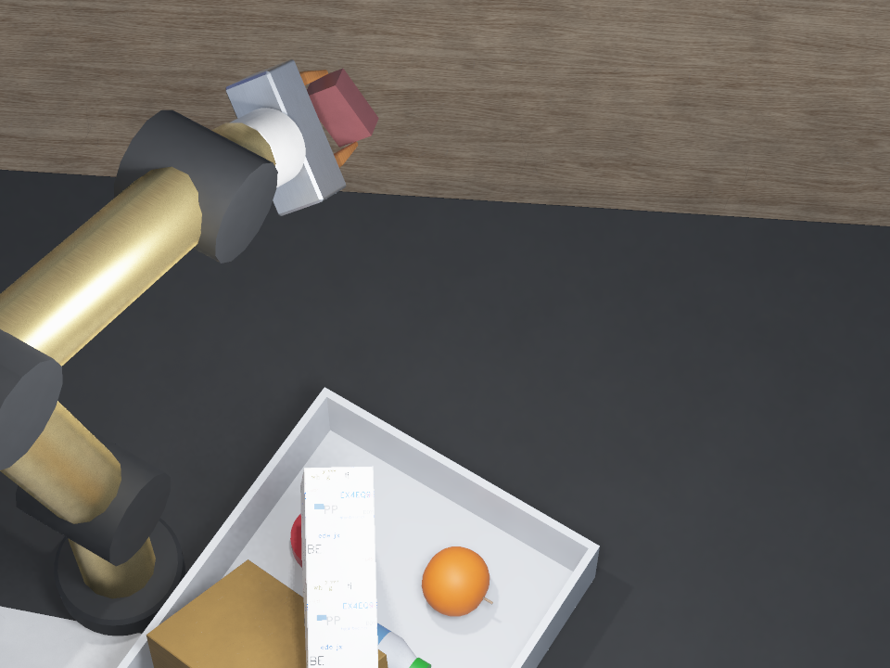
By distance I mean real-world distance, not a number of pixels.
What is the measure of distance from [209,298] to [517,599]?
1.450ft

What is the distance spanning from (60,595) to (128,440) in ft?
0.595

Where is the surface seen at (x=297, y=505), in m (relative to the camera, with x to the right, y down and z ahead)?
(-0.140, 0.162, 2.141)

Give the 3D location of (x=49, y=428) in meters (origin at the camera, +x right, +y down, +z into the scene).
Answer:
(-0.297, 0.071, 1.696)

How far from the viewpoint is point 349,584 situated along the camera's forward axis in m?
1.846

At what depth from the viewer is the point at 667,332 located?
223.2 cm

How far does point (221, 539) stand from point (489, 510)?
0.830 ft

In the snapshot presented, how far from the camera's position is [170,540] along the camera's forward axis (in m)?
2.089

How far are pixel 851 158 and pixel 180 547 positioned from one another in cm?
132.3

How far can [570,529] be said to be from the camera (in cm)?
205.1

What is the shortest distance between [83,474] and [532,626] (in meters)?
0.491

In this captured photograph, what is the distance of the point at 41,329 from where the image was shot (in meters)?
1.628

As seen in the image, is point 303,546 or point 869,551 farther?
point 869,551

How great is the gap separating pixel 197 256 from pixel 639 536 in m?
0.529

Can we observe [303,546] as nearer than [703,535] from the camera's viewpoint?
Yes

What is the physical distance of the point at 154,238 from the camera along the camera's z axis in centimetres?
172.6

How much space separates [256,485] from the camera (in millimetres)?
2072

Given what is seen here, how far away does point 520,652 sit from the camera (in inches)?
78.56

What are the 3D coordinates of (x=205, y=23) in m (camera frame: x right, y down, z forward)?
(-0.335, -0.434, 3.159)

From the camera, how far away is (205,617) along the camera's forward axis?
6.468 feet

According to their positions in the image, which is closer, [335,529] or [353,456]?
[335,529]
